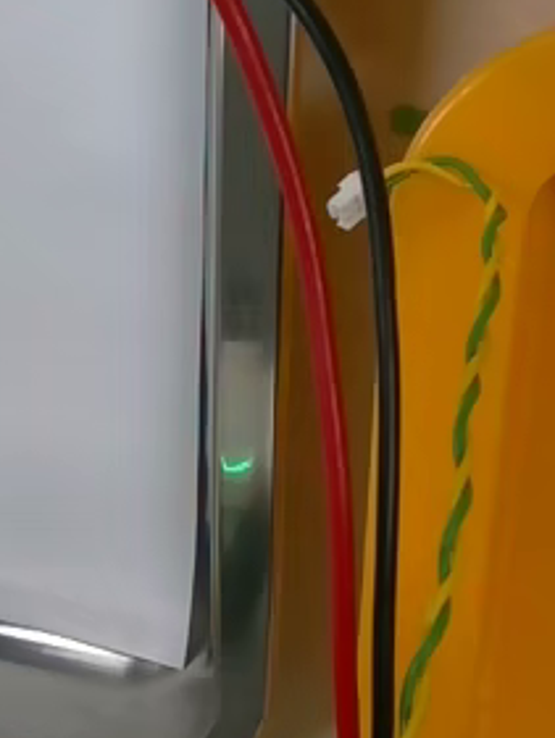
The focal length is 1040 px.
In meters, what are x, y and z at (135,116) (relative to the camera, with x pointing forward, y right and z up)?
(0.196, -0.025, 0.045)

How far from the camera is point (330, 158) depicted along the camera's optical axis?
19.1 cm

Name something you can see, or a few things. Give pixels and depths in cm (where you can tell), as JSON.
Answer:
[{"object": "red wire", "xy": [306, 237]}, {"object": "metal tray", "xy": [251, 418], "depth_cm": 18.8}, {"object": "black wire", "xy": [385, 290]}]

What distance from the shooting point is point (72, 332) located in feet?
0.703

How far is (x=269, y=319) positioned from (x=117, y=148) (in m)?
0.045

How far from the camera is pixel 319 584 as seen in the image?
0.736ft

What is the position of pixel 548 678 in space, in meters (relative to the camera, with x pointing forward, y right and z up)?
(0.214, 0.058, -0.066)

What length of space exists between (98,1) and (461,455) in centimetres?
11.1

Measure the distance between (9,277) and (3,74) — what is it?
38mm

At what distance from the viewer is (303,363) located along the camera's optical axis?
0.681ft

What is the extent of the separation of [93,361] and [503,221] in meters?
0.115

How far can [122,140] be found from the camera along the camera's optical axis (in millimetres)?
199

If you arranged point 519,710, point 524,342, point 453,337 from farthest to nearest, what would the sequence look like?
point 519,710 > point 524,342 > point 453,337

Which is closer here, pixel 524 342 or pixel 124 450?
pixel 524 342

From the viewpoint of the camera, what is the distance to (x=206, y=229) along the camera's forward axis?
0.647ft

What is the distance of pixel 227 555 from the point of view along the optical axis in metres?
0.195

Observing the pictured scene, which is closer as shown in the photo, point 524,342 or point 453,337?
point 453,337

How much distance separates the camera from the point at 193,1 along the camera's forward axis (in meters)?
0.187
